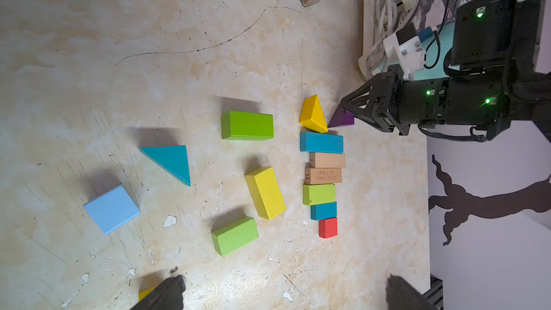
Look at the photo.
grip width for the yellow cube located at [262, 181]: 0.038 metres
the light blue block located at [316, 142] camera range: 0.351 metres
the light-blue block located at [113, 208] vs the yellow cube located at [262, 181] nearer camera: the light-blue block
physical length of the yellow cube located at [262, 181]: 0.063 metres
